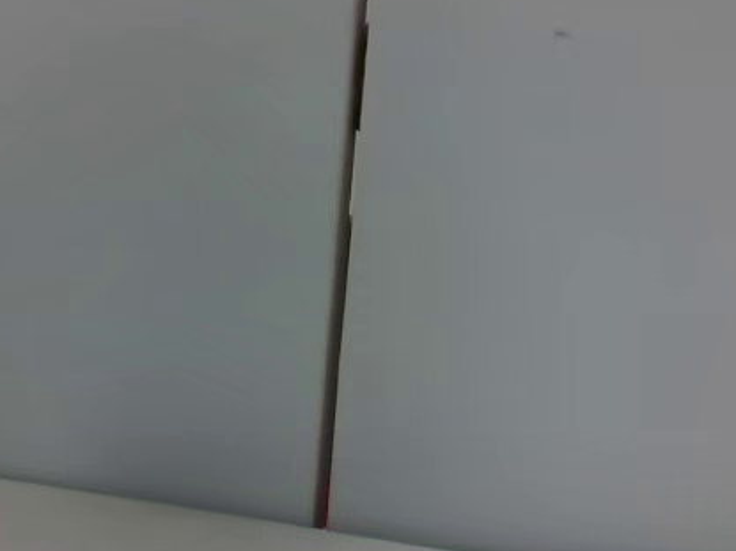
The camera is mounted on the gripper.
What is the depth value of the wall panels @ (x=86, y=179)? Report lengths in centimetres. Close to 45.5 cm.
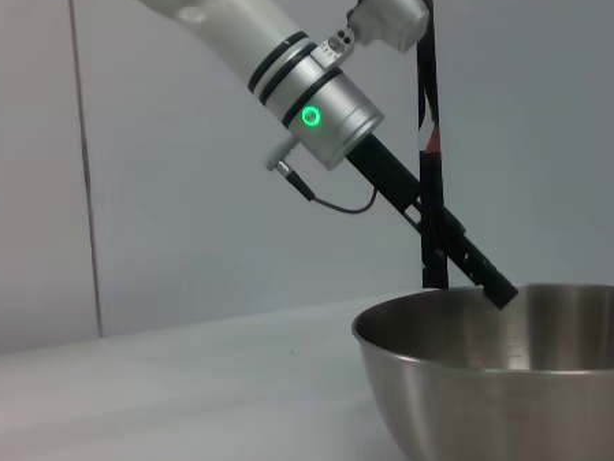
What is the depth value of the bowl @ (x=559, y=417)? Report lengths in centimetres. Close to 39.1 cm.
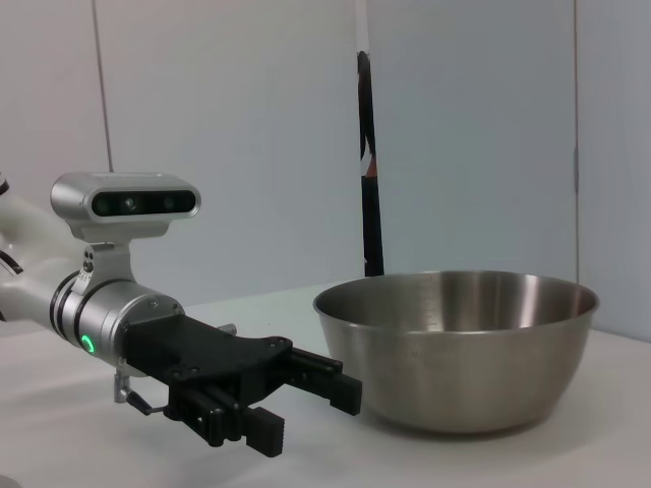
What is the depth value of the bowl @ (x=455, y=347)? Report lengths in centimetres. Close to 40.2 cm.
